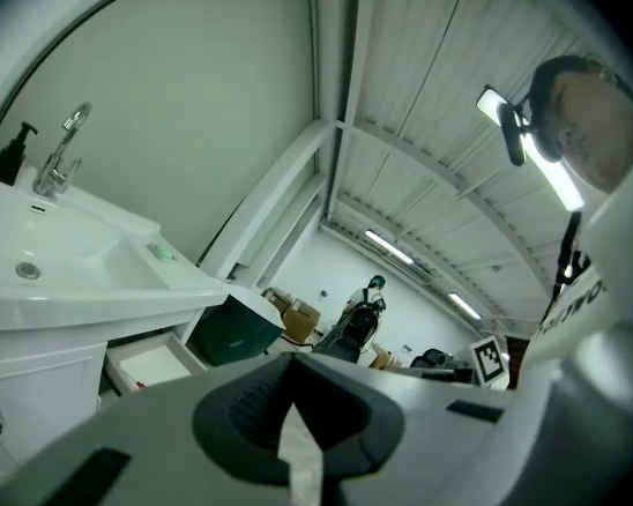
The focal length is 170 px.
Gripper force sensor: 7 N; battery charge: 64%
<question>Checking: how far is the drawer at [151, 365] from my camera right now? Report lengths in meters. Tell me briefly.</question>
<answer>In this image, the depth of the drawer at [151, 365] is roughly 0.31 metres.</answer>
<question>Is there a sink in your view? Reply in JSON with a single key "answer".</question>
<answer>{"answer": "yes"}</answer>
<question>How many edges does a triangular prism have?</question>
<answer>A triangular prism has nine edges.</answer>
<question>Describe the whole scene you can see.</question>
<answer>You are looking across an indoor space with a white sloped ceiling, metal beams and long bright lights. A white vanity unit stands on the left, and a person is close by on the right. Farther back there is another person near some cardboard boxes.</answer>
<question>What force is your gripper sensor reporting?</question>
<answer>My gripper force sensor is reporting 7 N.</answer>
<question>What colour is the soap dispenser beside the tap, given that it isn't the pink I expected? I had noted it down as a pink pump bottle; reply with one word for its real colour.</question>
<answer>Black</answer>
